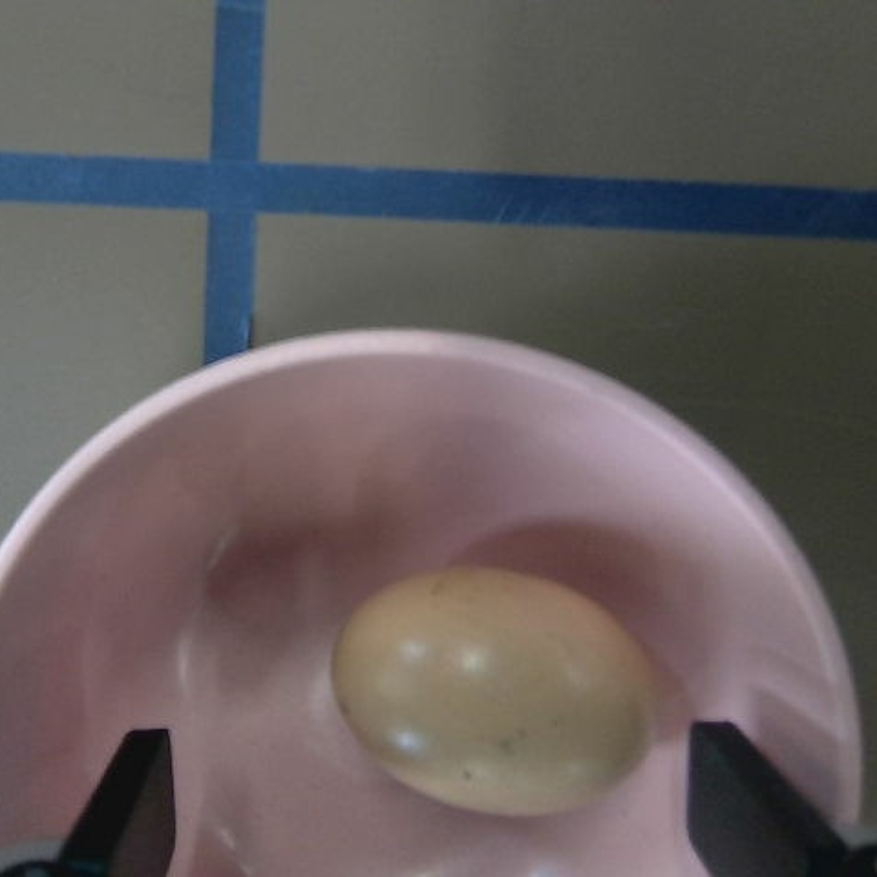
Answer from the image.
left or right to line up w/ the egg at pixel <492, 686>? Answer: right
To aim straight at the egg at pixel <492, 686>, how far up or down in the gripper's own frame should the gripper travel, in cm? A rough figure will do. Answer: up by 2 centimeters
